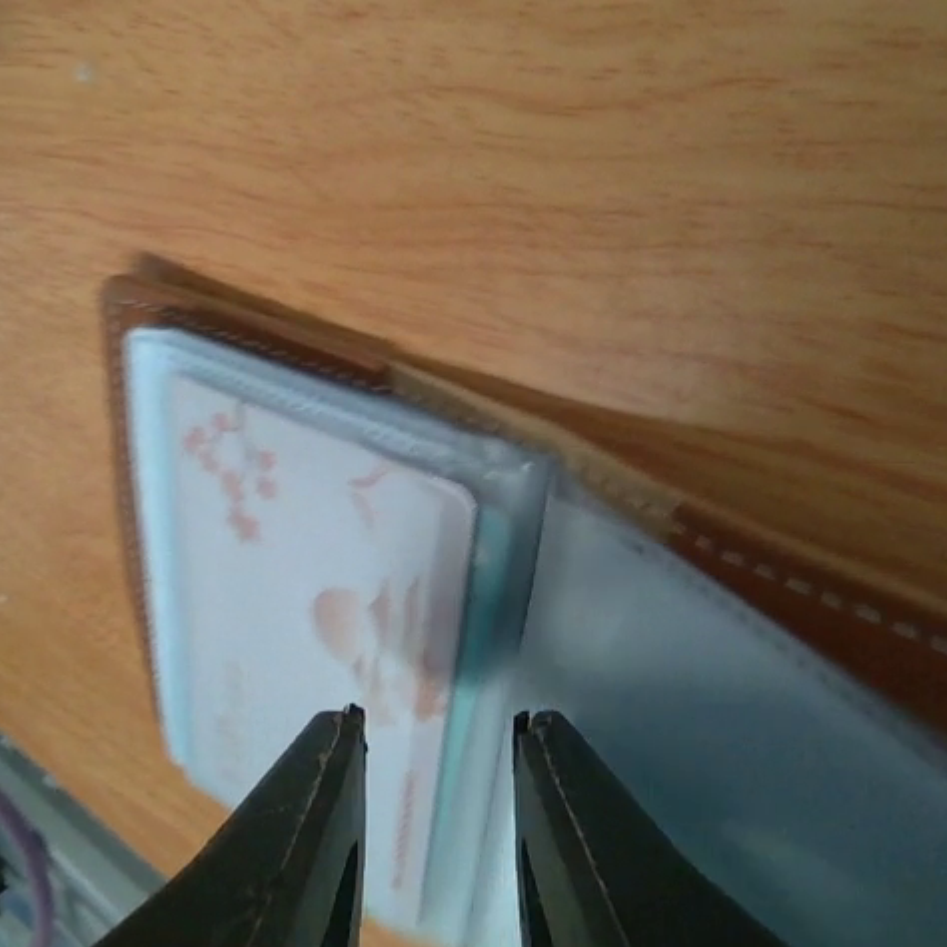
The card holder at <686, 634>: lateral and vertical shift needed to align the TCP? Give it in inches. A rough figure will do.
1 inch to the right, 1 inch up
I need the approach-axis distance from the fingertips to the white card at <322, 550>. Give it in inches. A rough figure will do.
1 inch
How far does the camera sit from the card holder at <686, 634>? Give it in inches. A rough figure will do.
3 inches
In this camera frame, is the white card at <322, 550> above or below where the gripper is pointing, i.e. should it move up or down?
up
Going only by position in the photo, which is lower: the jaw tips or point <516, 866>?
point <516, 866>
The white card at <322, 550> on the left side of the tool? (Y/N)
Y
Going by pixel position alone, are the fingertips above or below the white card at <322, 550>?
below
